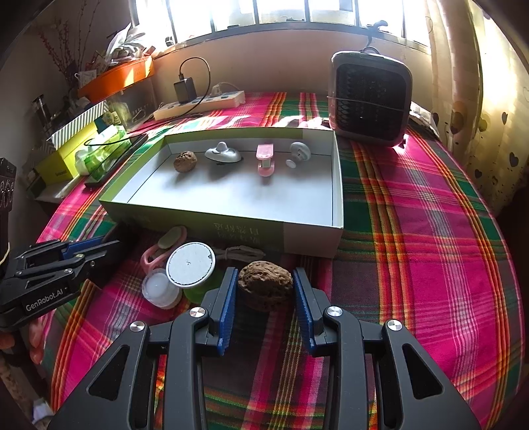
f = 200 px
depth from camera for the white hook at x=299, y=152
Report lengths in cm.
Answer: 21.0
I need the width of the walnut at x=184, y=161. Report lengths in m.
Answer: 0.030
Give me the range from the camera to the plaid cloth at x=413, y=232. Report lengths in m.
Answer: 0.149
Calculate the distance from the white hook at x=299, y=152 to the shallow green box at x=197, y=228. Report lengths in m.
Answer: 0.133
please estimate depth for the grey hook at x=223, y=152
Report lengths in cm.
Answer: 22.2
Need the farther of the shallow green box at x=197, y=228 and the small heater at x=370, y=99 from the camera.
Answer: small heater
